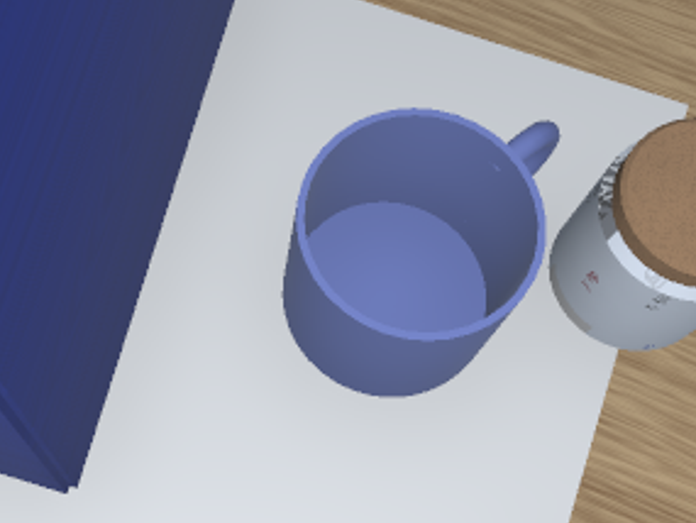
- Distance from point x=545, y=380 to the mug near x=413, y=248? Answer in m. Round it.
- 0.08 meters
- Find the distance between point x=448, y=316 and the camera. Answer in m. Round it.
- 0.55 meters
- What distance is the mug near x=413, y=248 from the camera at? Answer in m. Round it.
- 0.56 meters
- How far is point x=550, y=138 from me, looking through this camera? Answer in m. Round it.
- 0.50 meters
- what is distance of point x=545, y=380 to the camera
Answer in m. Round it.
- 0.55 meters
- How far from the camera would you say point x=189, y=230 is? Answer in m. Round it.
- 0.55 meters
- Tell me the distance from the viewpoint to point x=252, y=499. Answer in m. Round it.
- 0.52 meters
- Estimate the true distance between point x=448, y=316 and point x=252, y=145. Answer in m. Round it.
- 0.12 meters
